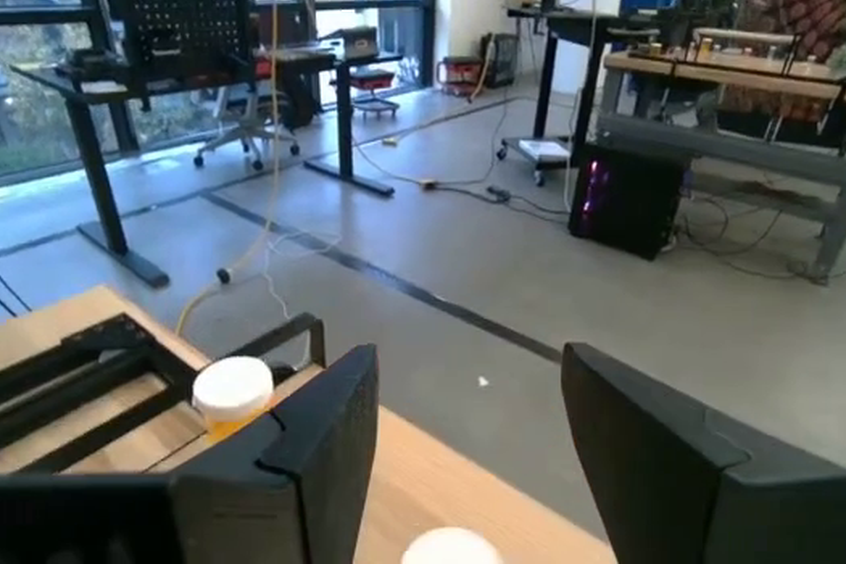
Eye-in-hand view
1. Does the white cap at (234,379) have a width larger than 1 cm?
Yep.
